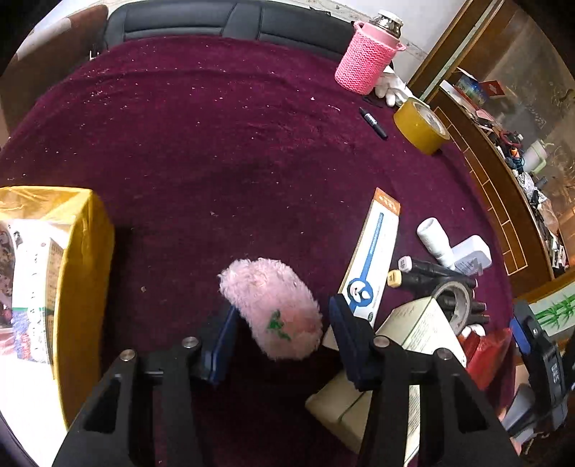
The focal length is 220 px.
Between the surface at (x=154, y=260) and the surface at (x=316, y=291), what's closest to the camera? the surface at (x=154, y=260)
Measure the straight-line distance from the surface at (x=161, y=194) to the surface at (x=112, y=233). 4.8 centimetres
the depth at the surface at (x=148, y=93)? 18.4 centimetres
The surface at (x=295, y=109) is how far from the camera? 23.7 centimetres
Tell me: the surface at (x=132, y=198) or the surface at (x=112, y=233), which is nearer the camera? the surface at (x=112, y=233)
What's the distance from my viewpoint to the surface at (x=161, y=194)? 14.0 centimetres
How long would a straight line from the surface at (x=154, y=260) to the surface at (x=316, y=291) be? 10.8 centimetres
